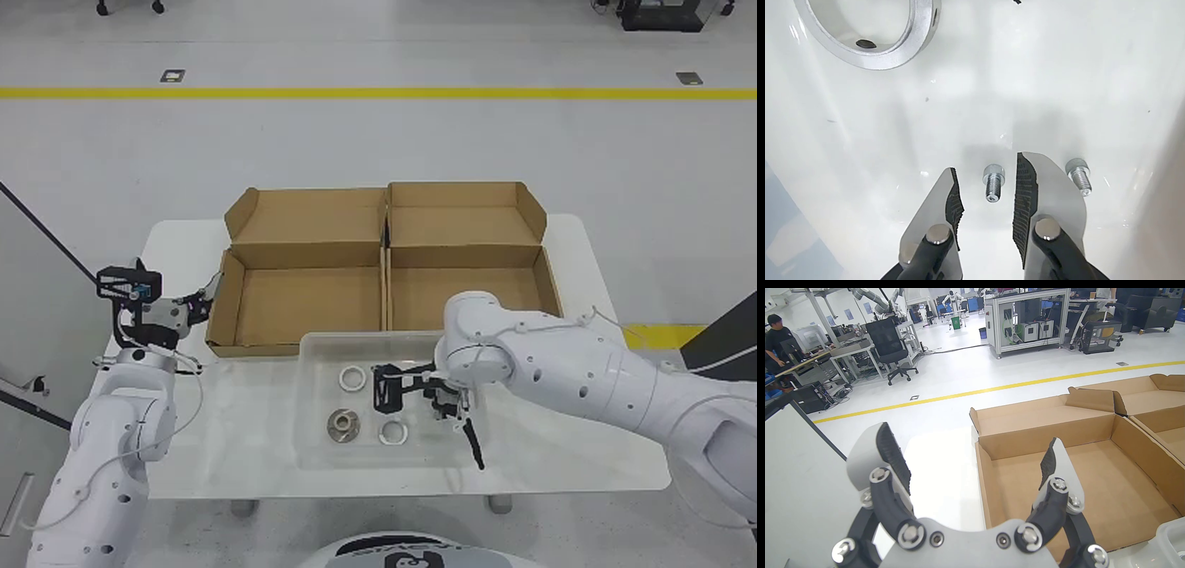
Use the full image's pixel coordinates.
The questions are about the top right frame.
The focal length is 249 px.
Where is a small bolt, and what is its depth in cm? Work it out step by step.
Location: (991, 182)
Edge pixels: (994, 164), (994, 203)
Span in pixels = 203 - 164 = 39 px
True span ≈ 2.3 cm
Depth = focal length · true span / span in pixels = 249 · 2.3 / 39 = 14.7 cm
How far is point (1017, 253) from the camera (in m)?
0.193
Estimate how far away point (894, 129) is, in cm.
13.0
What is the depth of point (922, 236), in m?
0.088
